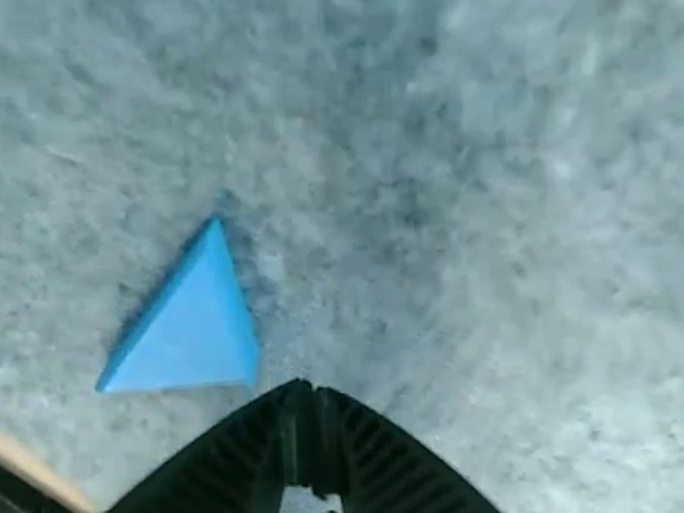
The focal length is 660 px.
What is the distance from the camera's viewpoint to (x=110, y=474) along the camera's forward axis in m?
0.150

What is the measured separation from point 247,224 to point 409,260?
1.24 inches

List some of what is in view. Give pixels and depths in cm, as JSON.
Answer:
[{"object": "light blue triangle", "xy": [186, 328], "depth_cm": 12.7}]

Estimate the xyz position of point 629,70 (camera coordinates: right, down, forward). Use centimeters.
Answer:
(4.8, -3.1, 11.2)

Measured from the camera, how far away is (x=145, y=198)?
0.123 metres

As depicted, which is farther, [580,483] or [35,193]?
[580,483]

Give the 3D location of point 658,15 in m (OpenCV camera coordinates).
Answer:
(0.052, -0.039, 0.108)

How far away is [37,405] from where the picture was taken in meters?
0.142

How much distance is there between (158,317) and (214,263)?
0.016 metres

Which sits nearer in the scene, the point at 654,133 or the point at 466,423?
the point at 654,133

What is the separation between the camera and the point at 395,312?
131 millimetres

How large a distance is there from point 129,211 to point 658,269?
3.97 inches

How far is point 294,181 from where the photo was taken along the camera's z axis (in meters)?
0.121

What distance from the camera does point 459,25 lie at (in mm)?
109

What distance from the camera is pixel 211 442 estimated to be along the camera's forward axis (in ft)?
0.333

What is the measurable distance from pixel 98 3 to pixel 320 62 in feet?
0.121

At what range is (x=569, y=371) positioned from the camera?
136 millimetres
